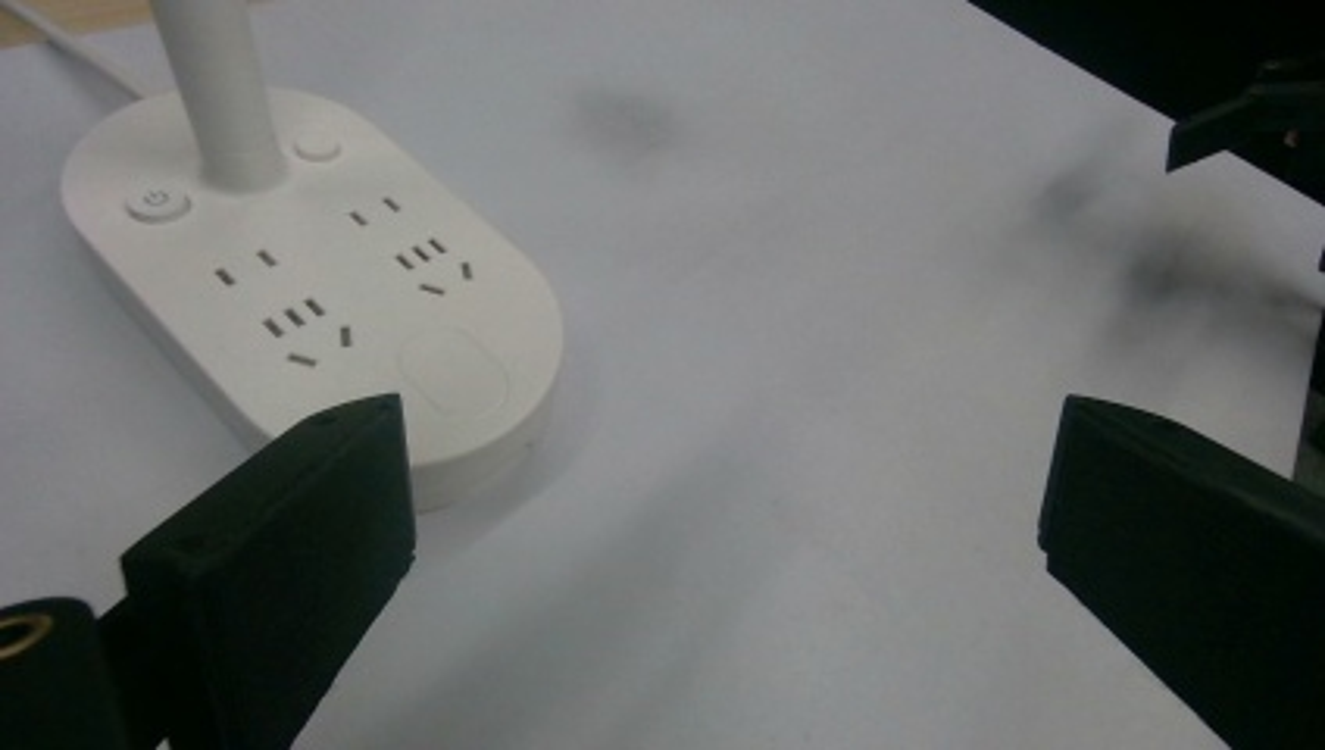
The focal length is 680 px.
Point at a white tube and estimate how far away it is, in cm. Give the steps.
Position in the image: (232, 148)
Opposite edges: (185, 102), (259, 79)
Size in pixels = √((259 - 185)² + (102 - 79)²) = 77 px
Real size ≈ 2.2 cm
Depth = focal length × real size / size in pixels = 680 × 2.2 / 77 = 19.4 cm
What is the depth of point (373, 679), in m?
0.178
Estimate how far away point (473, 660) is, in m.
0.186
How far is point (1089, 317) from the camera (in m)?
0.344
